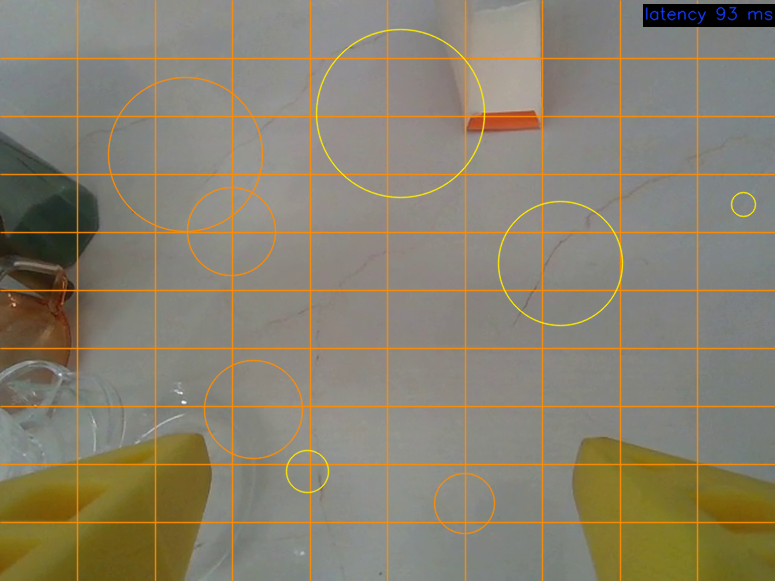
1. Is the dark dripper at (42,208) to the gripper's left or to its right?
Left
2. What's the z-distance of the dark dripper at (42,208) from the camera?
Approx. 34.5 cm
